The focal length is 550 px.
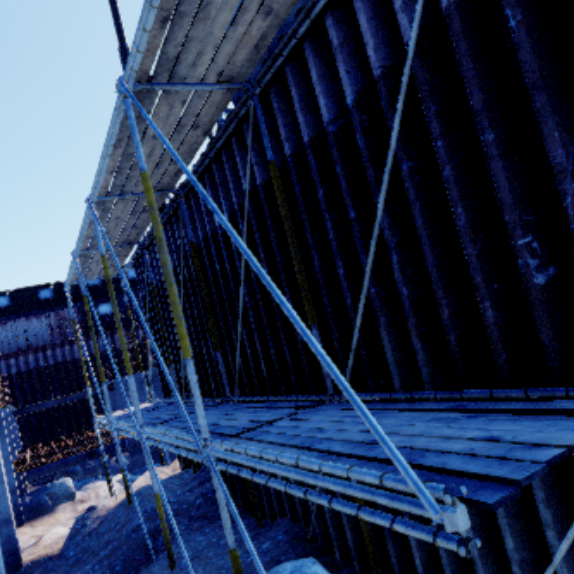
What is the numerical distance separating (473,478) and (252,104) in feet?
18.6

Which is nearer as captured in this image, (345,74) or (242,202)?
(345,74)

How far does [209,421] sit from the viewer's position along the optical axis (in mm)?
7866

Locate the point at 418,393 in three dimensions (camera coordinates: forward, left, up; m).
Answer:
(4.92, -1.20, -0.96)

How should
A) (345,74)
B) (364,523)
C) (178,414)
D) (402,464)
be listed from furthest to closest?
(178,414) → (364,523) → (345,74) → (402,464)

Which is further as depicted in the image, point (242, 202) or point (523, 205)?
point (242, 202)

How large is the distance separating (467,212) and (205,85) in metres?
3.83

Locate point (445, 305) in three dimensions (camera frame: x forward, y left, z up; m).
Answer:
(4.53, -1.35, -0.16)

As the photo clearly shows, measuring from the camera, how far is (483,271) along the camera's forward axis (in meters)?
4.08

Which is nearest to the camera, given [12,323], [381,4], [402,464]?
[402,464]

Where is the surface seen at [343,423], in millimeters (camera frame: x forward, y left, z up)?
(4847, -516, -1182)

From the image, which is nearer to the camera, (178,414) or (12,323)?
(178,414)

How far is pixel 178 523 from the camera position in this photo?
1134 cm

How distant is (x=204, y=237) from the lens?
1013cm

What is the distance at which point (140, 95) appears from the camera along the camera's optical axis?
6533mm

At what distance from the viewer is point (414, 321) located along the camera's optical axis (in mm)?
4972

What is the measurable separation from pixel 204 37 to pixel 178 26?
33 centimetres

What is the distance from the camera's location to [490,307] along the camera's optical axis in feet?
13.3

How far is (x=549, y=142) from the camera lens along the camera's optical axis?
10.8 ft

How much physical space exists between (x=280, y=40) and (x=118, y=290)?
4043 cm

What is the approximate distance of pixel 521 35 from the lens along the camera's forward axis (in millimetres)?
3328

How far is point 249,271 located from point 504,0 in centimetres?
586

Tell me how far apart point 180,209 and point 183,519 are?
6.08 metres
